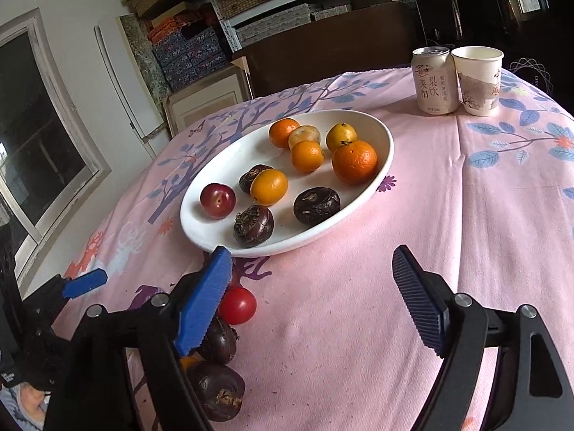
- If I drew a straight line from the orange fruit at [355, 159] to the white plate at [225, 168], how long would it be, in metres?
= 0.208
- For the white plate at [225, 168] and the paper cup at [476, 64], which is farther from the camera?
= white plate
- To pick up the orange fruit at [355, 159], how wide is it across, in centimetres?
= 4.4
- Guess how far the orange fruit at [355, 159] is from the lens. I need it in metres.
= 0.233
